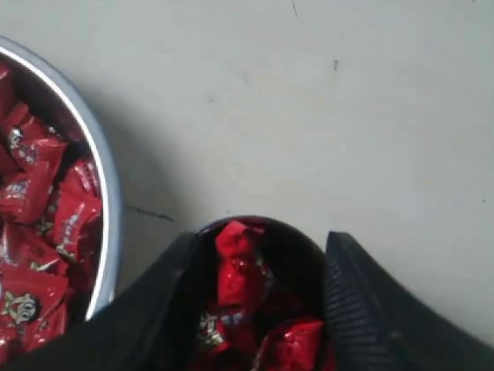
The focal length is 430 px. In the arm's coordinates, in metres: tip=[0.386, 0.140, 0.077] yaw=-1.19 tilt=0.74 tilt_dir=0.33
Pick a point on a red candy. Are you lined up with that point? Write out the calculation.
Red candy: pixel (3, 87)
Where the gripper would land, going straight down: (260, 271)
Error right in the image ≈ -0.127 m
Error up in the image ≈ 0.093 m
Image right, in the arm's axes = (cos(yaw), sin(yaw)) = (cos(-1.19), sin(-1.19)) = (0.372, -0.928)
Image up, in the arm's axes = (-sin(yaw), cos(yaw)) = (0.928, 0.372)
Move = error right × image right + error up × image up = -0.127 × (0.372, -0.928) + 0.093 × (0.928, 0.372) = (0.039, 0.152) m
Goal = tip + move = (0.386, 0.140) + (0.039, 0.152) = (0.425, 0.292) m
Length of the move = √(0.039² + 0.152²) = 0.157 m
Lined up (within 0.02 m)? 0.157 ≥ 0.02, so no
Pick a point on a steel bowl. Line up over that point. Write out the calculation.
Steel bowl: pixel (43, 87)
Where the gripper would land, going straight down: (260, 271)
Error right in the image ≈ -0.105 m
Error up in the image ≈ 0.090 m
Image right, in the arm's axes = (cos(yaw), sin(yaw)) = (cos(-1.19), sin(-1.19)) = (0.372, -0.928)
Image up, in the arm's axes = (-sin(yaw), cos(yaw)) = (0.928, 0.372)
Move = error right × image right + error up × image up = -0.105 × (0.372, -0.928) + 0.090 × (0.928, 0.372) = (0.044, 0.131) m
Goal = tip + move = (0.386, 0.140) + (0.044, 0.131) = (0.430, 0.271) m
Length of the move = √(0.044² + 0.131²) = 0.138 m
Lined up already (within 0.02 m)? 0.138 ≥ 0.02, so no
